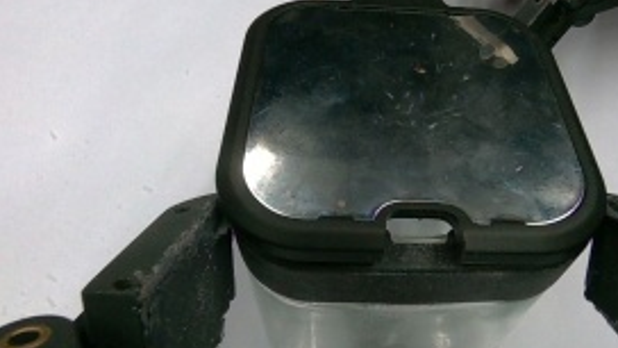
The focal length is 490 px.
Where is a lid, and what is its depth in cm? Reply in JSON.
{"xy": [403, 117], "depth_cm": 9.0}
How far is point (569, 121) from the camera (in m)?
0.091
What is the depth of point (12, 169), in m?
0.195
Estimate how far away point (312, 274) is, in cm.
7.8
